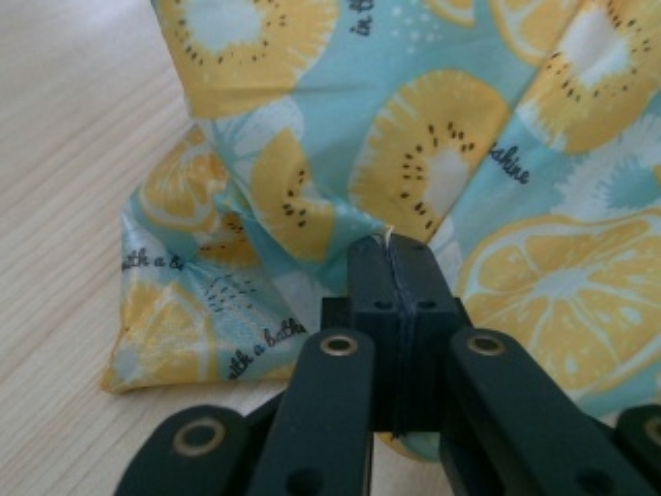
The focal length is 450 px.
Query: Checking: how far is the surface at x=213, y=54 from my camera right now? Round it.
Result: 10 centimetres
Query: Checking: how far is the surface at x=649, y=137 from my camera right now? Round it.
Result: 13 centimetres
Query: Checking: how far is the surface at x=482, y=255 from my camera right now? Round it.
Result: 12 centimetres
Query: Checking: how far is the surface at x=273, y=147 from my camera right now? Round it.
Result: 11 centimetres
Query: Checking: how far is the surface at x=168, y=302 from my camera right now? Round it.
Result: 13 centimetres
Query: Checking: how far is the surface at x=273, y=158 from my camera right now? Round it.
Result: 11 centimetres
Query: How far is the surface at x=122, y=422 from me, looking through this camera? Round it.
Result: 14 centimetres
